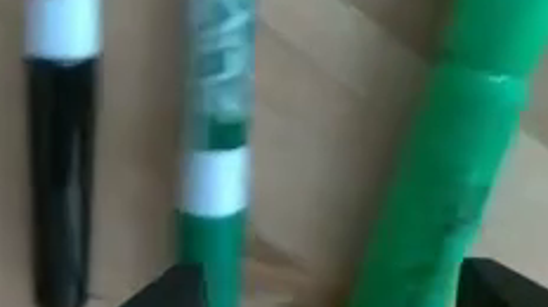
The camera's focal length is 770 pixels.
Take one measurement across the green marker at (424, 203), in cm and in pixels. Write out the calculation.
Actual size: about 1.6 cm
Edges: (389, 190), (479, 225)
Apparent size = sqrt((479 - 389)^2 + (225 - 190)^2) = 97 px
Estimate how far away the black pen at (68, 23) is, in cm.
11.4
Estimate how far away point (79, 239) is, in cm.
13.1
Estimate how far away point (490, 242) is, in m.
0.152
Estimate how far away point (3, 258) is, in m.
0.144
